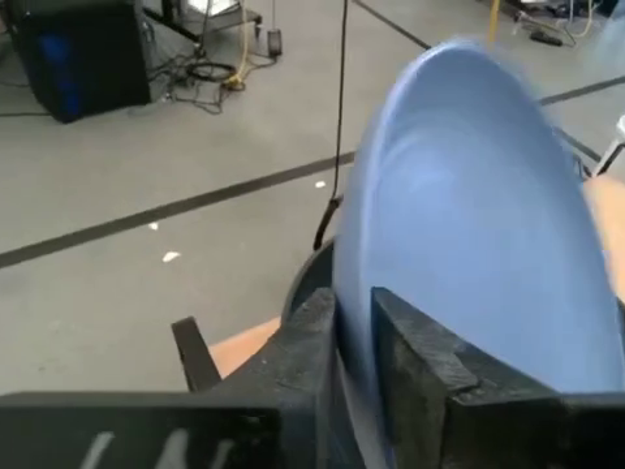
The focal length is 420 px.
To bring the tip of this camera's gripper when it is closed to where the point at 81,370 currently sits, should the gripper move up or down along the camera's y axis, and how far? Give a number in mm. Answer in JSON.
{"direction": "down", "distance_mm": 397}

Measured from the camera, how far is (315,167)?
6.601 ft

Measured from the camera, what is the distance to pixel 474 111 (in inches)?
7.09

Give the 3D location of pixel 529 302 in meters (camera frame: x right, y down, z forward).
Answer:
(0.101, 0.032, 0.193)

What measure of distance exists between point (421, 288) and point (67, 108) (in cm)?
238.3

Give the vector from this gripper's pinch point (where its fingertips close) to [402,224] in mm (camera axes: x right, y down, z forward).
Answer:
(22, -24, 43)

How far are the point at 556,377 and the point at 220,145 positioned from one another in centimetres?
202.5

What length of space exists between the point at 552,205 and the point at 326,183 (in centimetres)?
175.1

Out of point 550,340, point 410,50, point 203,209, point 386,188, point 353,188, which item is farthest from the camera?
point 410,50

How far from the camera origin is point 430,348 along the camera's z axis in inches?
2.76

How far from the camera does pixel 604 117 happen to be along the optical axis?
2.435 meters

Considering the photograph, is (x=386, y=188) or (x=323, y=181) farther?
(x=323, y=181)

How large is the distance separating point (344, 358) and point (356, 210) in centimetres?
3.5

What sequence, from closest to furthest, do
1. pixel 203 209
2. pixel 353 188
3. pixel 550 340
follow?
pixel 353 188 → pixel 550 340 → pixel 203 209

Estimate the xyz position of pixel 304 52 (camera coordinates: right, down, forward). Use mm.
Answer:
(-56, -1205, 2802)

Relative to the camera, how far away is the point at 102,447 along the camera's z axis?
3.5cm

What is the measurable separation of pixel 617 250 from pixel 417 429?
328 mm

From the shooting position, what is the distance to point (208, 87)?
2419 millimetres

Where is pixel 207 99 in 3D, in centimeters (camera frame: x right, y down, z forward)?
(-57.7, -74.3, 233.2)

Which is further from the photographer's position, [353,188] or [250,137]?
[250,137]

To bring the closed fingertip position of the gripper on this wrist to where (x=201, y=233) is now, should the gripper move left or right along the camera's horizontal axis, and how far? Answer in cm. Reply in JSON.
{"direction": "left", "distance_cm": 45.4}

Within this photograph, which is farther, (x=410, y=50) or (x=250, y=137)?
(x=410, y=50)

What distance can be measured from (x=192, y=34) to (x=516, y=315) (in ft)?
9.122

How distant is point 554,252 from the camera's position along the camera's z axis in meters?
0.208

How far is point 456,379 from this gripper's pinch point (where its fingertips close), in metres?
0.050

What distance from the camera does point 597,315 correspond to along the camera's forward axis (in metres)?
0.204

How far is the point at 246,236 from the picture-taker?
5.547 ft
